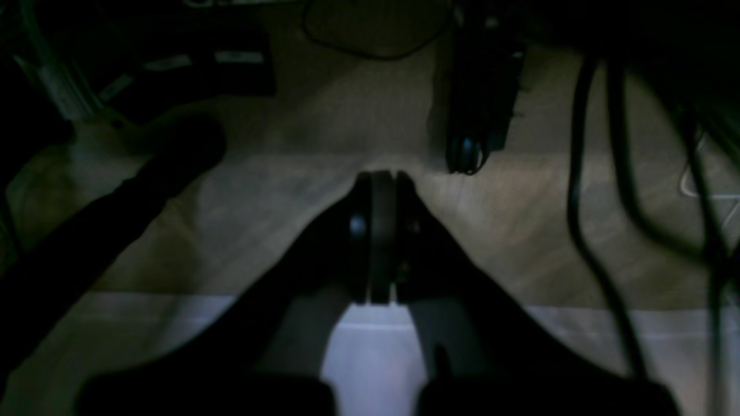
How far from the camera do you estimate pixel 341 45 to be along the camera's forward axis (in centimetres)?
48.1
